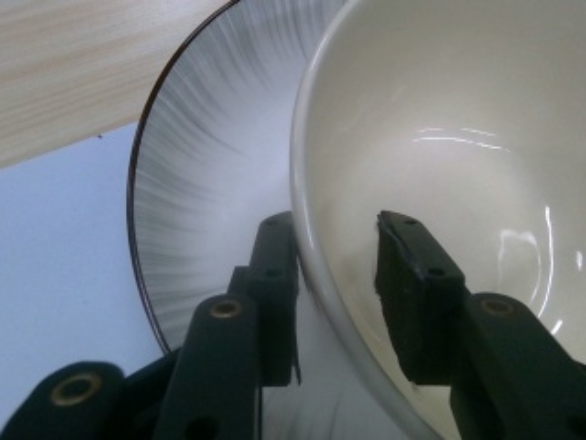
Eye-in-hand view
Query: Measure how much further back the spot at [396, 63] is relative to the spot at [469, 321]. (in cm)
Result: Roughly 4.4 cm
Query: From this vantage point, how far off is the cream glazed ceramic bowl at [497, 164]? (in cm)
Result: Roughly 12.4 cm
Query: Estimate the distance that separates the spot at [59, 332] and the cream glazed ceramic bowl at [497, 164]. (in cm)
Result: Roughly 14.4 cm
